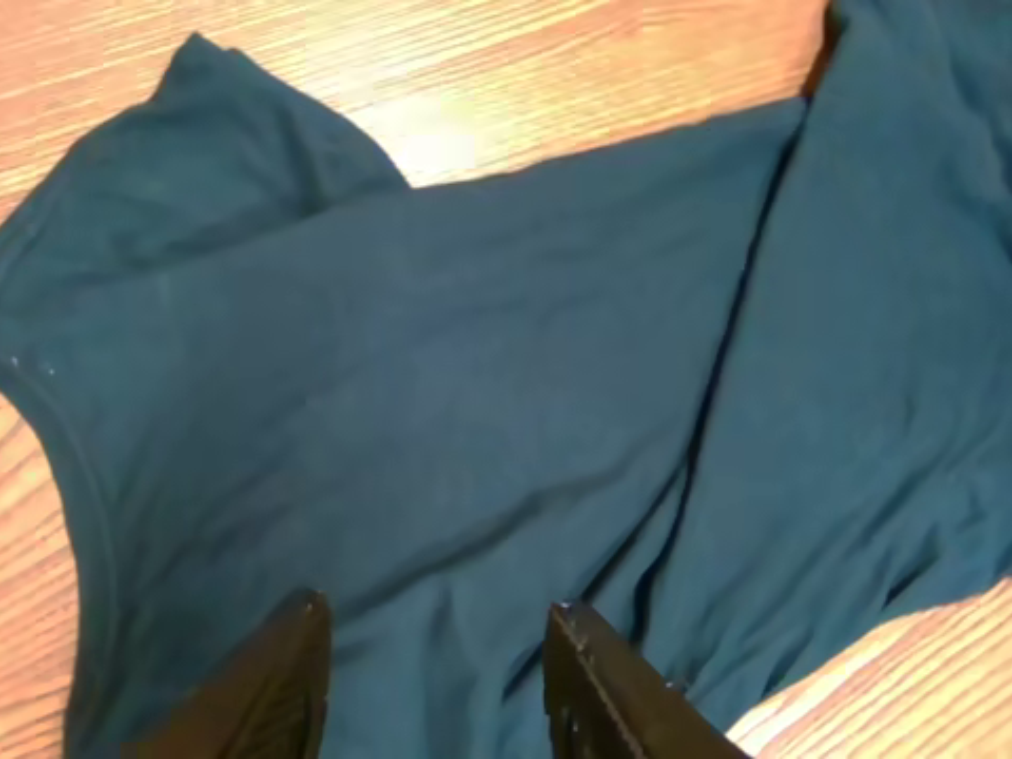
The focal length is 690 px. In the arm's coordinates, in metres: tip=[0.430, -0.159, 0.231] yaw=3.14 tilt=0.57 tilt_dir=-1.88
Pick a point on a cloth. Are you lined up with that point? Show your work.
Cloth: at (682, 378)
Spot straight below the gripper: (346, 491)
Gap right in the picture: about 0.177 m
Gap up in the picture: about 0.058 m
Picture right, in the arm's axes = (cos(yaw), sin(yaw)) = (cos(3.14), sin(3.14)) = (-1.000, 0.002)
Picture up, in the arm's axes = (-sin(yaw), cos(yaw)) = (-0.002, -1.000)
Move = gap right * picture right + gap up * picture up = 0.177 * (-1.000, 0.002) + 0.058 * (-0.002, -1.000) = (-0.177, -0.058) m
New position = tip + move = (0.430, -0.159) + (-0.177, -0.058) = (0.253, -0.217) m
Length of the move = sqrt((-0.177)^2 + (-0.058)^2) = 0.186 m
Lined up (within 0.02 m)? 0.186 >= 0.02, so no
